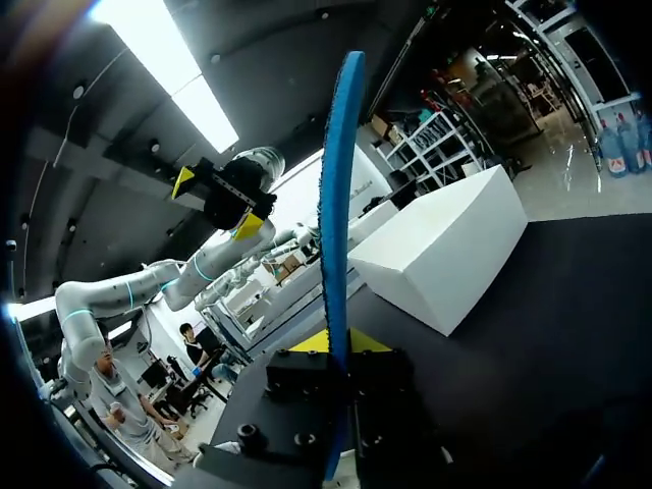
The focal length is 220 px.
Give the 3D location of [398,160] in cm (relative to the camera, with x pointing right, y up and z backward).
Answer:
(136.1, 215.2, -466.0)

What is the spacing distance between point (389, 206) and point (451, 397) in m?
1.290

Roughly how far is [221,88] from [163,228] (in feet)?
10.942

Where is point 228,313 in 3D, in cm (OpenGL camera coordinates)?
(-108.4, -60.0, -179.2)

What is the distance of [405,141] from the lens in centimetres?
348.5

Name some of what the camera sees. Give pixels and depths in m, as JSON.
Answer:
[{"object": "insole", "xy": [336, 194], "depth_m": 0.065}, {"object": "white box", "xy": [449, 245], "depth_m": 0.273}]

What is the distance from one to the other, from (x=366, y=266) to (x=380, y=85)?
443.9 cm

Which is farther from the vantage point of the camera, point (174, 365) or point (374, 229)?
point (174, 365)

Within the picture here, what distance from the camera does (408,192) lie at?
330.9 cm

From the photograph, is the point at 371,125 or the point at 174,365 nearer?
the point at 174,365

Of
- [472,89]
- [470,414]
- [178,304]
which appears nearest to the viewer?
[470,414]

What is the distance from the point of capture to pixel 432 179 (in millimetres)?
4243

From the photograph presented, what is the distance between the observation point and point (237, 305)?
4252 millimetres

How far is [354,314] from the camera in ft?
1.997

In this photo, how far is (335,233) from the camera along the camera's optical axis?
68 millimetres

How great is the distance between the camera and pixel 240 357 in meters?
1.764

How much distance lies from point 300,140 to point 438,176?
317.8 centimetres

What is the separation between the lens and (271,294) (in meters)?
4.291
